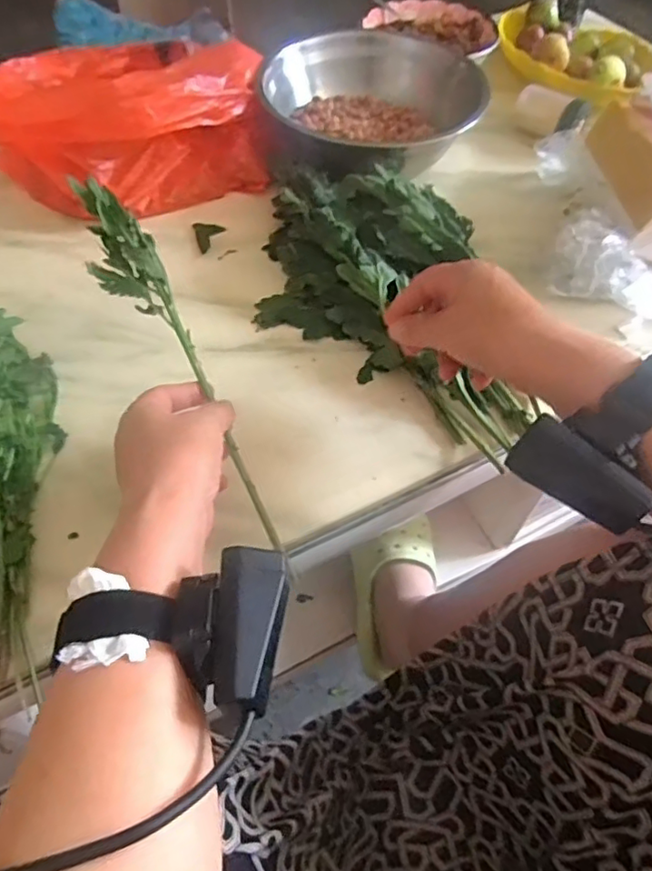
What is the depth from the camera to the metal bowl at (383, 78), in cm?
65.9
